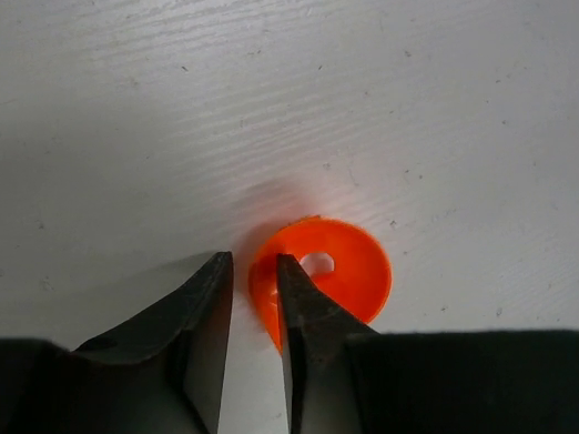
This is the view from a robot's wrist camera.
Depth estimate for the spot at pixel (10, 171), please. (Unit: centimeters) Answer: 11.9
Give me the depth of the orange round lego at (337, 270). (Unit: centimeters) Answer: 16.5
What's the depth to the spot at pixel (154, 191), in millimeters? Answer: 135
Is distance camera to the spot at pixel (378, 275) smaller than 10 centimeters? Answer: no
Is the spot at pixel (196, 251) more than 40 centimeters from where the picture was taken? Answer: no
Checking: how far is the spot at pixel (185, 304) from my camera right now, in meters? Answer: 0.096
